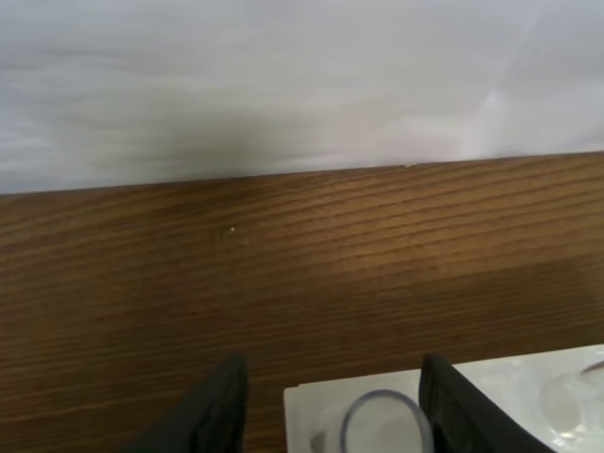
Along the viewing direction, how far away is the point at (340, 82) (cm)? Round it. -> 20
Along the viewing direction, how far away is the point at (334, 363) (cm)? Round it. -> 20
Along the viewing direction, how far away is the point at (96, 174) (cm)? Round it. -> 25
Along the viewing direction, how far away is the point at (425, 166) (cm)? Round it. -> 26
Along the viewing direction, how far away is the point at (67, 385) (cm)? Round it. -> 20
